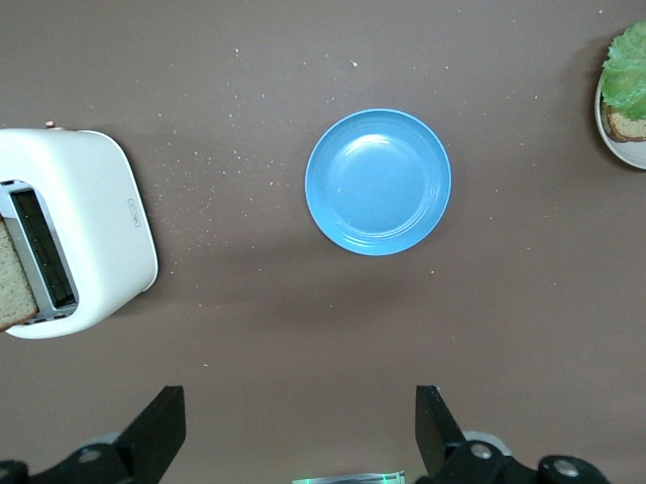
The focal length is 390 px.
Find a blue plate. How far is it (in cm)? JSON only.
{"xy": [378, 175], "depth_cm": 54.0}
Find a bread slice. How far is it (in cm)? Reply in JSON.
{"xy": [18, 307], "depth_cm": 39.6}
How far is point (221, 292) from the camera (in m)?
0.585
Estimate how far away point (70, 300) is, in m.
0.435
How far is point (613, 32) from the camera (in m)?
0.512
